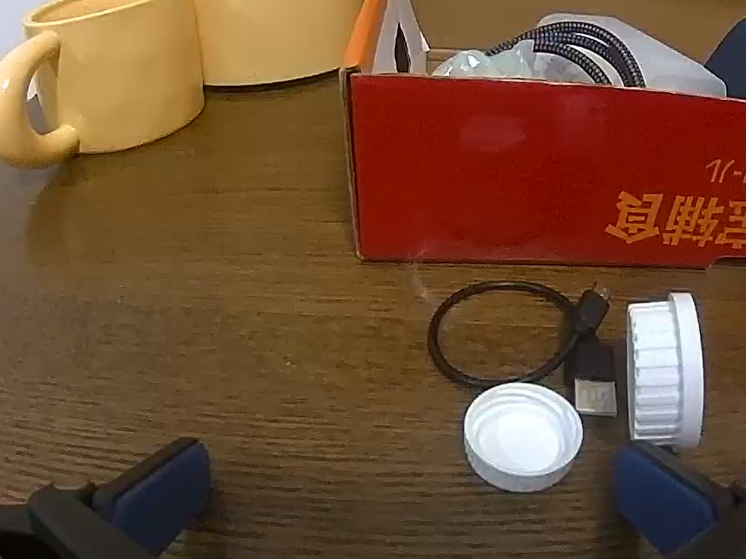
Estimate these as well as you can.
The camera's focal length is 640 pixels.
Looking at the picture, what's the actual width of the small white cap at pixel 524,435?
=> 30 millimetres
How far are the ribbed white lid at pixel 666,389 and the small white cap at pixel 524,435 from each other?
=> 37 millimetres
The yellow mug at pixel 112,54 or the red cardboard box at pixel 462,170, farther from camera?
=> the yellow mug
